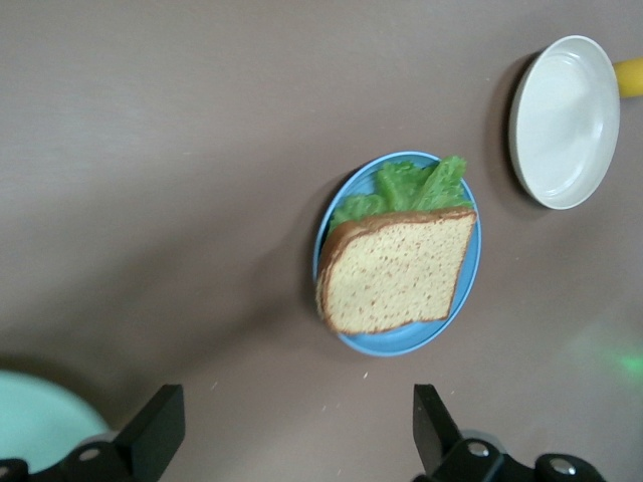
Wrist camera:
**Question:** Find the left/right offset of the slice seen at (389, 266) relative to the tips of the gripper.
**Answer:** 6.5 centimeters right

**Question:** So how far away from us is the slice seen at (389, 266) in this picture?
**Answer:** about 33.4 centimeters

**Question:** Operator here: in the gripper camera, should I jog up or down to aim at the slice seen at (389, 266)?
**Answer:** up

